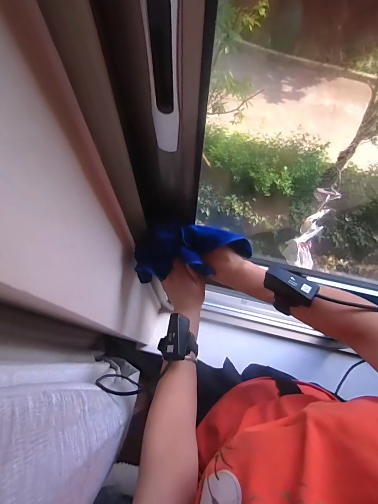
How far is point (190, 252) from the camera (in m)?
0.451
